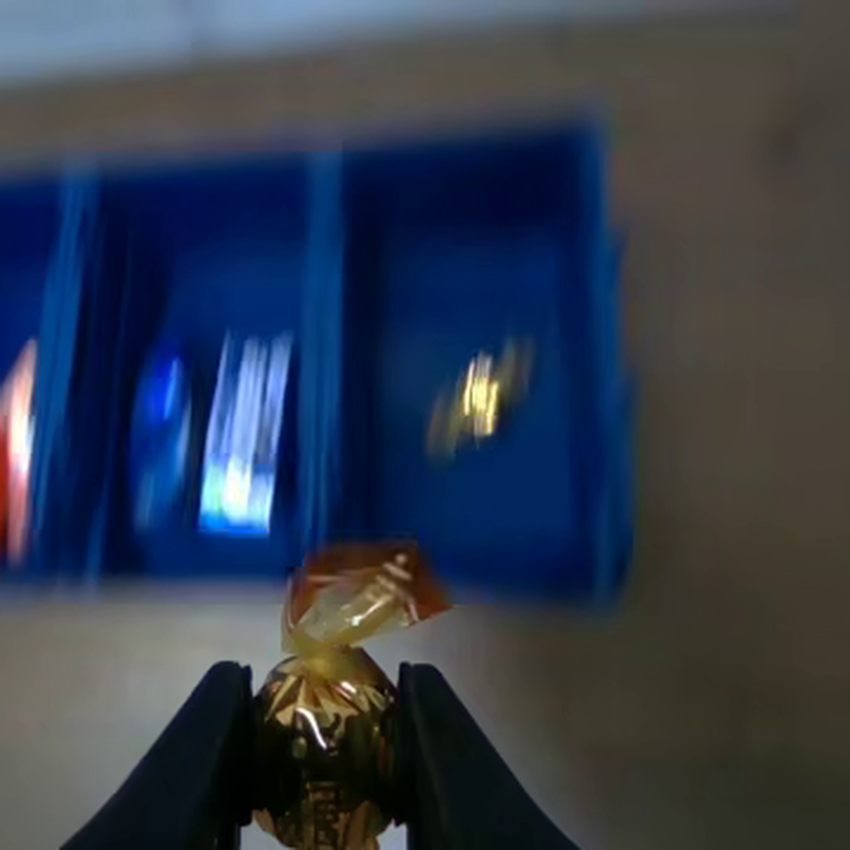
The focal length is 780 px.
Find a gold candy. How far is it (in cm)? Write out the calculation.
Position in the image: (475, 402)
Edge pixels: (433, 453), (529, 343)
Size in pixels = sqrt((529 - 433)^2 + (453 - 343)^2) = 146 px
True size ≈ 6.3 cm
Distance = focal length * true size / size in pixels = 780 * 6.3 / 146 = 33.7 cm
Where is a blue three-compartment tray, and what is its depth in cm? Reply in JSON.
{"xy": [603, 355], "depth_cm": 24.6}
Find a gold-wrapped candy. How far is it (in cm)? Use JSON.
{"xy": [336, 674], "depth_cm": 9.0}
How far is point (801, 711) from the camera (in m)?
0.281
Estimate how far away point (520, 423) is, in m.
0.323
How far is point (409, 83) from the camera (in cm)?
38.6
